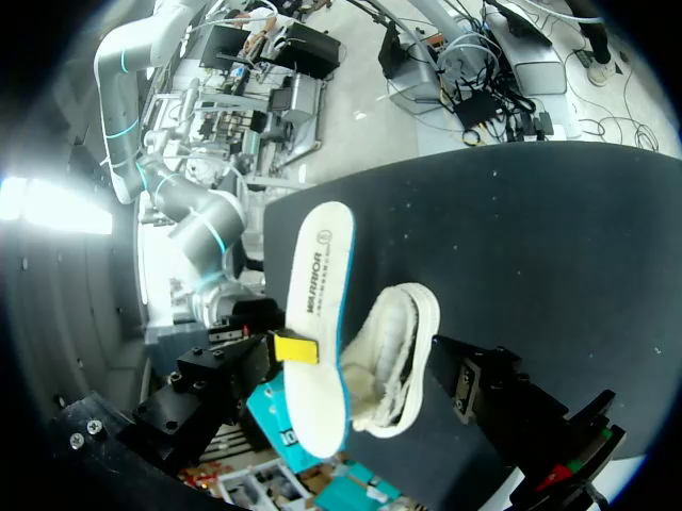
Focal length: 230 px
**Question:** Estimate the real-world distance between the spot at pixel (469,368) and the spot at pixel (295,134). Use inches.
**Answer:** 88 in

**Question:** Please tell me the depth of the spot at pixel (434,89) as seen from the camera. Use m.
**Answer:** 0.68 m

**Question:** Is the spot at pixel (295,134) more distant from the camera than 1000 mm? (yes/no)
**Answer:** yes

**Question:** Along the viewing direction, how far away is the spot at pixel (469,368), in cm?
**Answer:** 7 cm

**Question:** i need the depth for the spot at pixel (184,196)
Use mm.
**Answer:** 334 mm

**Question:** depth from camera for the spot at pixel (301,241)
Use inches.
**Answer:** 8 in

